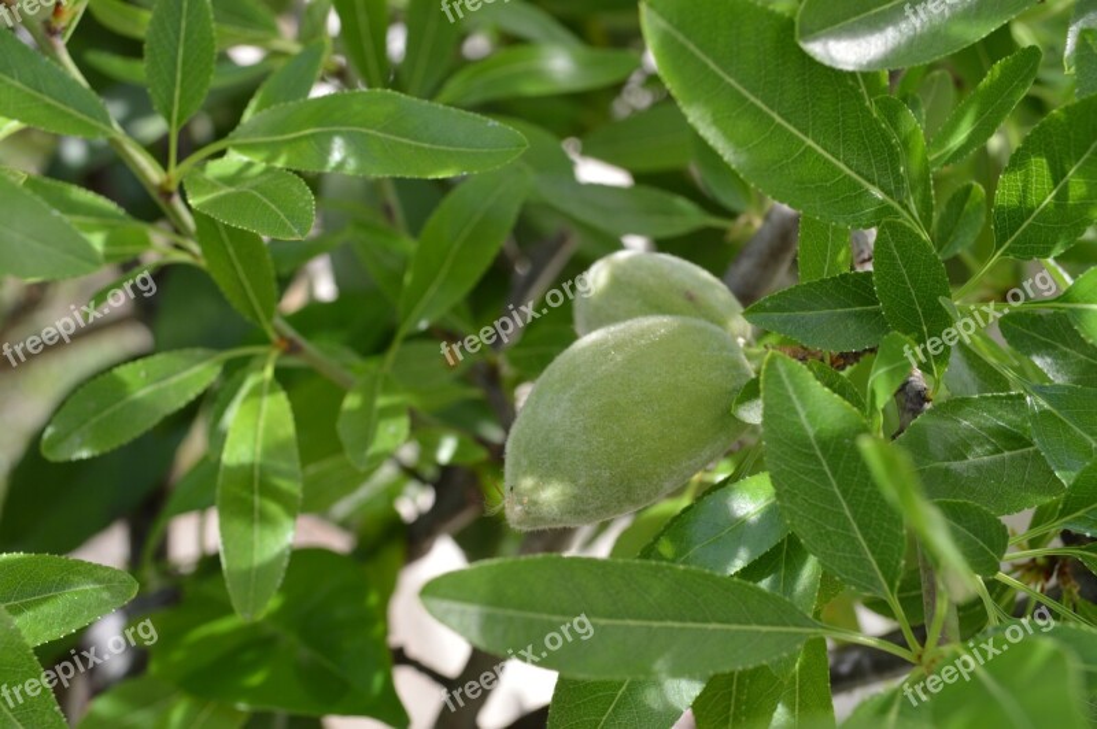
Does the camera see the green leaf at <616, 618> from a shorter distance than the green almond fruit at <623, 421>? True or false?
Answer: true
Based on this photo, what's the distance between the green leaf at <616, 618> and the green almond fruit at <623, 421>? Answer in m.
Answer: My estimate is 0.043 meters.
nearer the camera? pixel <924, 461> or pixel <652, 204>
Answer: Pixel <924, 461> is nearer the lens.
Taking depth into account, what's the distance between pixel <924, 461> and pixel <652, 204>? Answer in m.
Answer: Just about 0.146 meters.
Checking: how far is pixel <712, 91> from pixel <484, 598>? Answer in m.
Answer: Roughly 0.070 meters.
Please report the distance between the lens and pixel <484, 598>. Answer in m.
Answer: Maybe 0.215 meters.
